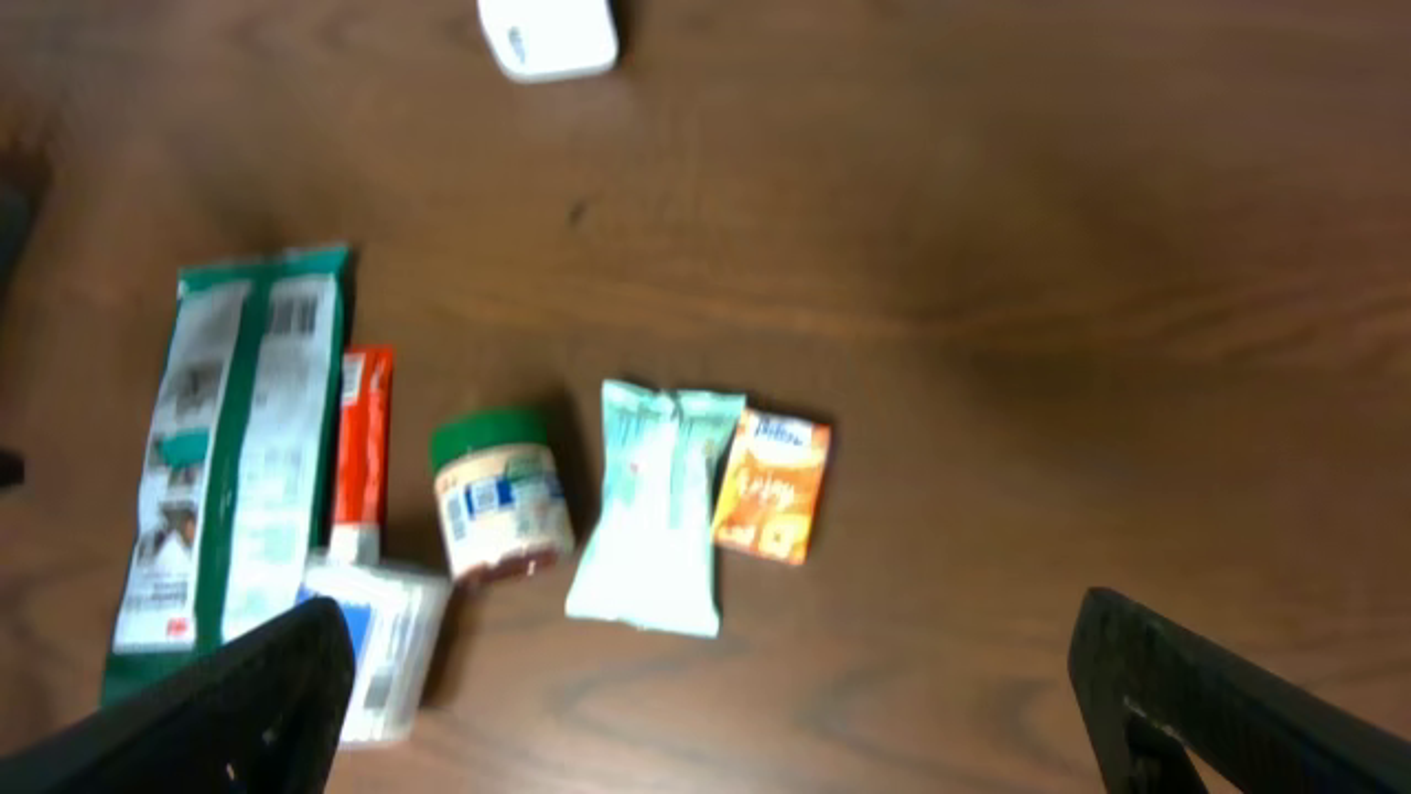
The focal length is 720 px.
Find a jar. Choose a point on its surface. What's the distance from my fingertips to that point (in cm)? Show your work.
Where the fingertips would meet: pixel (697, 656), depth ~ 9.5 cm
Jar: pixel (508, 532), depth ~ 36.6 cm
Forward = object depth - fingertip depth = 36.6 - 9.5 = 27.1 cm
Right of the fingertips ~ -9.7 cm
Down from the fingertips ~ 3.6 cm
Straight-line distance = sqrt(forward**2 + right**2 + down**2) = sqrt(27.1**2 + (-9.7)**2 + 3.6**2) = 29.0 cm
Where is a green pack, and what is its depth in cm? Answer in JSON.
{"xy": [232, 488], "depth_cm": 45.0}
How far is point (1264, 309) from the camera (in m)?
0.403
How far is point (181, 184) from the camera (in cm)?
55.8
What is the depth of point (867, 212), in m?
0.459
